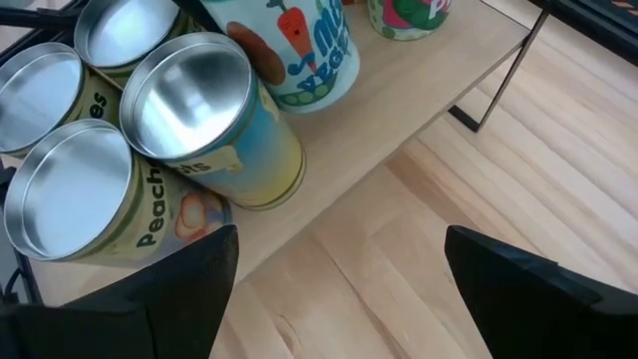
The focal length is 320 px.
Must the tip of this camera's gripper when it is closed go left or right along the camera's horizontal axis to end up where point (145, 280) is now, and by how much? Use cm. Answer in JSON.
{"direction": "left", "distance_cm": 4.6}

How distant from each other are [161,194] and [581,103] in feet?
1.383

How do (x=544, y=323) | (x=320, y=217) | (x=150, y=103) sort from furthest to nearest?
(x=320, y=217) > (x=150, y=103) > (x=544, y=323)

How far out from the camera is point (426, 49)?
0.790ft

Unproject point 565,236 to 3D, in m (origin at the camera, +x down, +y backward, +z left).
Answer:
(0.054, -0.312, -0.243)

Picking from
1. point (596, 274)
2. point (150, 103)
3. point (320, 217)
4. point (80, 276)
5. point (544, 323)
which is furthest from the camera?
point (596, 274)

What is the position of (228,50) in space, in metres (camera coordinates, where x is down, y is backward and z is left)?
(-0.061, -0.151, 0.041)

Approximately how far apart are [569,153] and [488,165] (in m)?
0.080

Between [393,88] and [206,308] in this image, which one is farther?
[393,88]

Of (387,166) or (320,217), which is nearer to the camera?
(320,217)

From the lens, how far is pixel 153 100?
5.98 inches

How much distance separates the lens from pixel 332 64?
169mm

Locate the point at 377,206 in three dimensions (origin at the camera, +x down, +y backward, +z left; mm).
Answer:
(29, -360, -68)

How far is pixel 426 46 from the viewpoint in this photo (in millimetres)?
242

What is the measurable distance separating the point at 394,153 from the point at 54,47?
0.212m

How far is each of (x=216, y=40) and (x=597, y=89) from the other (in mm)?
407

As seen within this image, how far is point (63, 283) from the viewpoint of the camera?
243mm

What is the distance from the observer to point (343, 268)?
1.135ft

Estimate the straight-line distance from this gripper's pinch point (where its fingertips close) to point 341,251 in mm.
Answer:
251

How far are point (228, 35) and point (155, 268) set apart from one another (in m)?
0.118

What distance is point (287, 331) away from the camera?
0.337m

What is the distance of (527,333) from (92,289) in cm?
27.4

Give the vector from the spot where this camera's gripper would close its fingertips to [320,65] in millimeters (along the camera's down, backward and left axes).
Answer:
(-77, -56, 8)

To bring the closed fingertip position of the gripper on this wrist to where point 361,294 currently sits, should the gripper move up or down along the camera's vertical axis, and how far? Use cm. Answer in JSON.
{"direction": "down", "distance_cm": 9.9}

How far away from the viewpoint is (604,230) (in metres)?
0.307

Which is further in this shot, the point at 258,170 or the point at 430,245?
the point at 430,245

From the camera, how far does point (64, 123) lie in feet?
0.528
